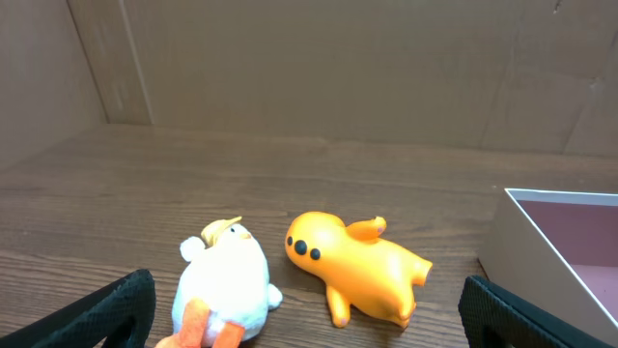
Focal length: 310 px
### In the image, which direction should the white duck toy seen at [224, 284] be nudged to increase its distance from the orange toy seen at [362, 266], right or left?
left

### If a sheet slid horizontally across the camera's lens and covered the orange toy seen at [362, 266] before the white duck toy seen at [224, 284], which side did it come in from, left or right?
right

